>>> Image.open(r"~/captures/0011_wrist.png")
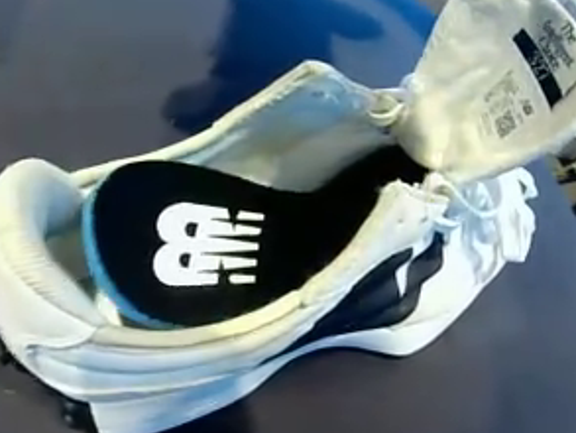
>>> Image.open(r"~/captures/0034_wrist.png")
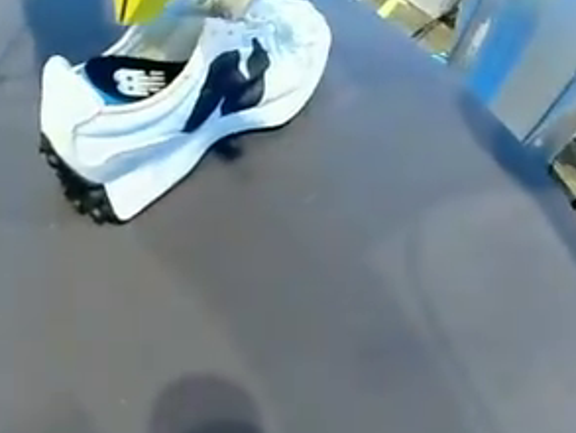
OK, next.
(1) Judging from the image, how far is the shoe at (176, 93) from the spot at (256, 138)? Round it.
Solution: 11 cm
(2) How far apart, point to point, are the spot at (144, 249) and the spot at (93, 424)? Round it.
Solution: 13 cm
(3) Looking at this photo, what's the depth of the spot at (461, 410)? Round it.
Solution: 26 cm
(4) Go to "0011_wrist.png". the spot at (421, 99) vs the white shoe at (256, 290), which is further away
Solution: The spot at (421, 99)
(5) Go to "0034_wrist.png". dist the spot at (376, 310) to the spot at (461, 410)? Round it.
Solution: 10 cm
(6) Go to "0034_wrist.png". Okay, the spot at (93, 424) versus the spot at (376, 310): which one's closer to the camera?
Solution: The spot at (93, 424)
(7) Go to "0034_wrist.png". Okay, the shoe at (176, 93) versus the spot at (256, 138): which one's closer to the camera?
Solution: The shoe at (176, 93)
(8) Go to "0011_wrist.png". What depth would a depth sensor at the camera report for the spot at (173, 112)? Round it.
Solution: 28 cm
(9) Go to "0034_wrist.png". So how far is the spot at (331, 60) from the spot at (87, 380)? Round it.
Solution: 39 cm
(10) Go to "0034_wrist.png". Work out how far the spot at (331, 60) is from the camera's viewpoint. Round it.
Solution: 43 cm
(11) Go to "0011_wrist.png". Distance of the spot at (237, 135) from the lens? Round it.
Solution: 15 cm
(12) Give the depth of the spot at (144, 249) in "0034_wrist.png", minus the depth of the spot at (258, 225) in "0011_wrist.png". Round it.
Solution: 14 cm
